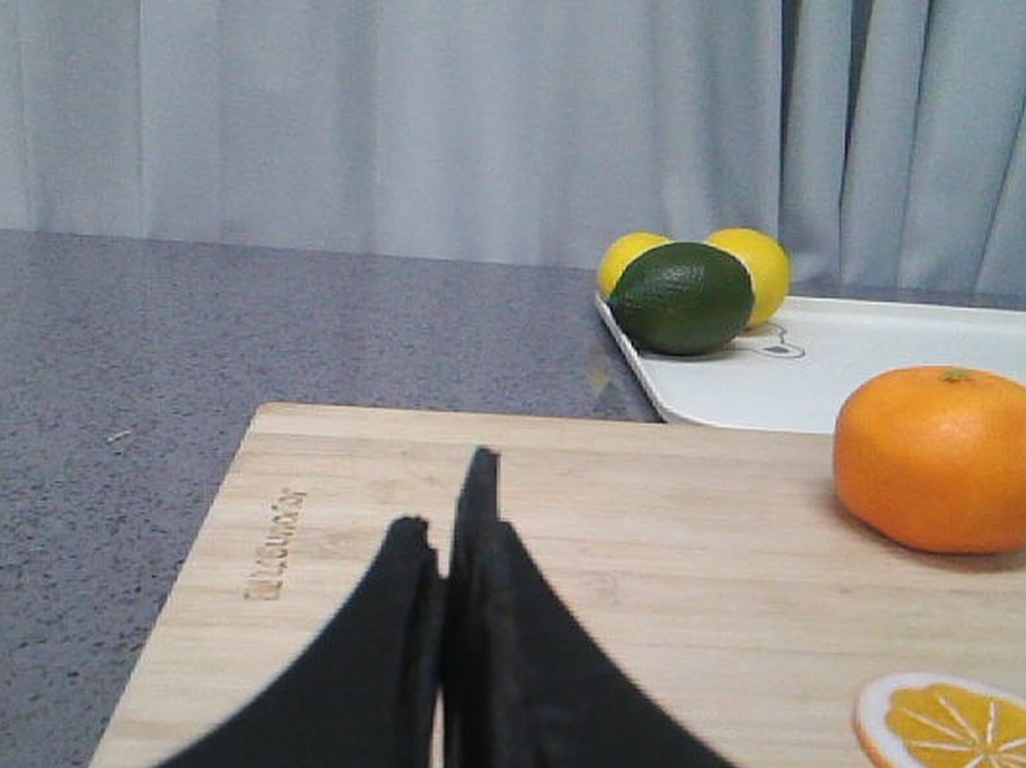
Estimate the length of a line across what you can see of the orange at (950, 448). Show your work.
True span ≈ 6.6 cm
Edge pixels: (950, 366), (950, 553)
Span in pixels = 553 − 366 = 187 px
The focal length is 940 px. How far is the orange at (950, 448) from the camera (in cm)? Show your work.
Distance from the camera = focal length × true span / span in pixels = 940 × 6.6 / 187 = 33.2 cm
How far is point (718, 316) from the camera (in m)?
0.542
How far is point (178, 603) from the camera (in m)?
0.264
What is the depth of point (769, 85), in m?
0.733
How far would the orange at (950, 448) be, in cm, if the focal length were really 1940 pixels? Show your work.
Distance from the camera = focal length × true span / span in pixels = 1940 × 6.6 / 187 = 68.5 cm
